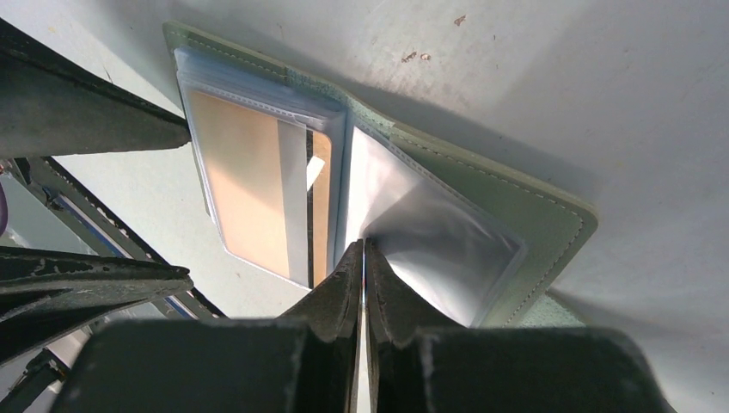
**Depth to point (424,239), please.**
The depth of point (424,239) is 5.0in.

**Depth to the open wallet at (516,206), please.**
The depth of the open wallet at (516,206) is 4.2in.

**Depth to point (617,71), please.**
The depth of point (617,71) is 3.1in.

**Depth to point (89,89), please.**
The depth of point (89,89) is 5.3in.

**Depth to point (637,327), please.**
The depth of point (637,327) is 4.3in.

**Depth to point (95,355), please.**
The depth of point (95,355) is 1.2in.

